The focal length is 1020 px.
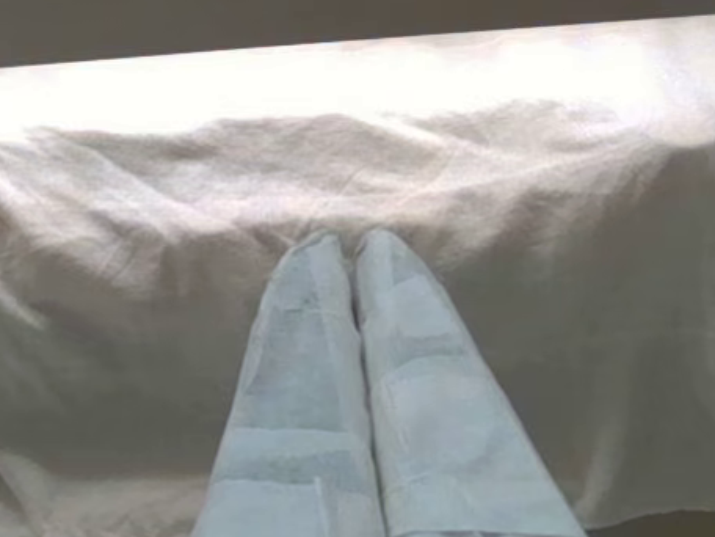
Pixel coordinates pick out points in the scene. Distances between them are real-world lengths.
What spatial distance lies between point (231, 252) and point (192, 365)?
95 mm

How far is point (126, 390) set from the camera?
0.78m

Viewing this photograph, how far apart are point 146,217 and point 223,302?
0.279 feet

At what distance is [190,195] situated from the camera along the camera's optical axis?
765 millimetres

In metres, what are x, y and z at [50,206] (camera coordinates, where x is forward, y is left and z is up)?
(0.753, 0.230, 0.046)

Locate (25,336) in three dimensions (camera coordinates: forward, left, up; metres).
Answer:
(0.752, 0.251, -0.051)

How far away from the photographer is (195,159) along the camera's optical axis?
0.78 metres

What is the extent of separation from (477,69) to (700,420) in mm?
317

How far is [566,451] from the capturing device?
2.563 ft

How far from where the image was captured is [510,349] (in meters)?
0.77

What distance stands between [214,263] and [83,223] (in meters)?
0.10

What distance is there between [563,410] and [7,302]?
42.4 centimetres

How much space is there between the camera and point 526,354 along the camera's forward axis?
2.529 ft

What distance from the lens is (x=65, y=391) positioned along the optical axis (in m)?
0.77

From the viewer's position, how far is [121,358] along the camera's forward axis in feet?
2.52

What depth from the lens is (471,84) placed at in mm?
822

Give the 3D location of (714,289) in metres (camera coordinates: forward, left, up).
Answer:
(0.758, -0.253, -0.016)
